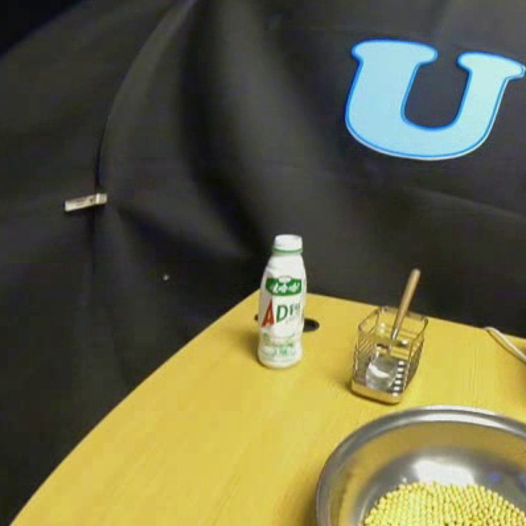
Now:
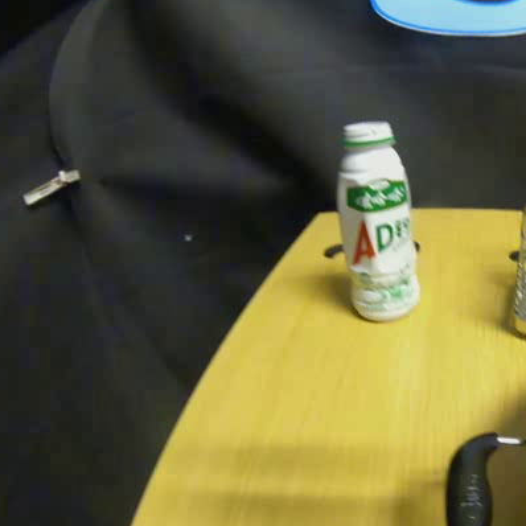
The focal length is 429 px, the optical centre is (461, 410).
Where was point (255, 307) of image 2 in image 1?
[195, 343]
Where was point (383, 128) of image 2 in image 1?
[298, 241]
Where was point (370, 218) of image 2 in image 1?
[275, 299]
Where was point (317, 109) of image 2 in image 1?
[285, 201]
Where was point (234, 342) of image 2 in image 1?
[177, 358]
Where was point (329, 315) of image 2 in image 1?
[241, 358]
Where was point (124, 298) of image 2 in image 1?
[108, 307]
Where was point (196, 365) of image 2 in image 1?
[141, 377]
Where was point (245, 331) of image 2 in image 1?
[186, 353]
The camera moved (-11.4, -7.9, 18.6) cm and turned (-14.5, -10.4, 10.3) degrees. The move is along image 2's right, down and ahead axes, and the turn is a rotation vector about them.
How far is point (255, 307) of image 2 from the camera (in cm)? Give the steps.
Match in image 1: (195, 343)
Lens distortion: too large to triangulate
Depth by eye ≈ 39.2 cm
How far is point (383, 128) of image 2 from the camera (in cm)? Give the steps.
Match in image 1: (298, 241)
Lens distortion: too large to triangulate
Depth by eye ≈ 25.1 cm
